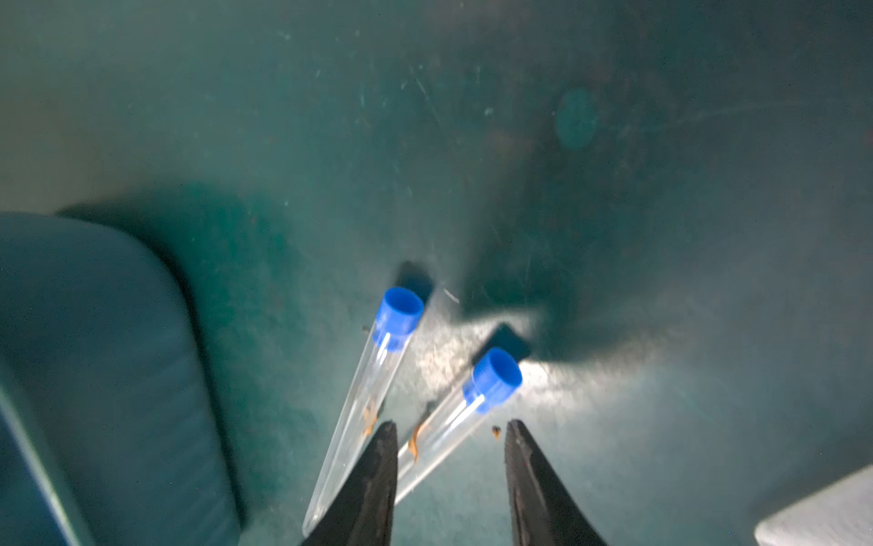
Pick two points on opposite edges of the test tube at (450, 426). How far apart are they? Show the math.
Actual size ~ 1.7 cm
Endpoints: (434, 411), (463, 439)
Apparent size = sqrt((463 - 434)**2 + (439 - 411)**2) = 40 px
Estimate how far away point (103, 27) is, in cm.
13.3
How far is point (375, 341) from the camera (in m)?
0.123
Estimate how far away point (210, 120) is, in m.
0.129
